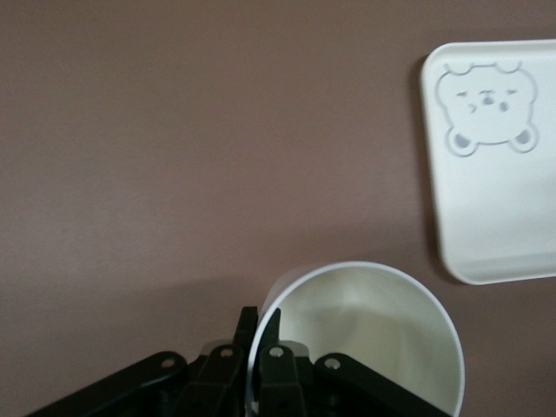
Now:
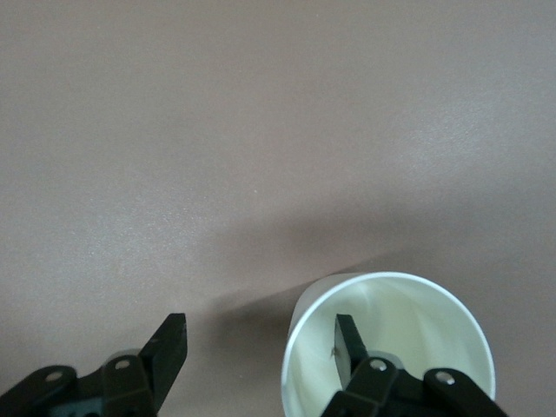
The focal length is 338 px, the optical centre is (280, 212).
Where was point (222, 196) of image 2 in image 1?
out of view
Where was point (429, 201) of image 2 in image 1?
[127, 319]
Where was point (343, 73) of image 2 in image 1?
[85, 212]
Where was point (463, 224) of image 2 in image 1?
[149, 340]
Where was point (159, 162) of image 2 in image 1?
out of view
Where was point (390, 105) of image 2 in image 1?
[115, 242]
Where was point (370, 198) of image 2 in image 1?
[83, 310]
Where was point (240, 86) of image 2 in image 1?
[3, 209]
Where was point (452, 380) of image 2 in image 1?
on the gripper
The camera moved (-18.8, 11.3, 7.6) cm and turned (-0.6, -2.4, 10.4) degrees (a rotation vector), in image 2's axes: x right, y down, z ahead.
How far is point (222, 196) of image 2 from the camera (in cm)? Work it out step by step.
Same point in image 1: out of view, so can't triangulate
Estimated depth ≈ 20.3 cm
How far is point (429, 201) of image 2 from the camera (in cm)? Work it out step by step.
Same point in image 1: (127, 319)
Lens distortion: small
With the camera's turn undone = (127, 319) rotated by (0.6, 2.4, -10.4) degrees = (165, 337)
Parallax in x = 165 - 429 = -264 px
Pixels from centre = 165 - 280 = -115 px
Depth = (focal length × move right - pixels from centre × move ahead) / parallax = (338 × (-18.8) - (-115) × 7.6) / (-264) = (-6354.4 - (-874)) / (-264) = -5480.4 / (-264) = 20.8 cm
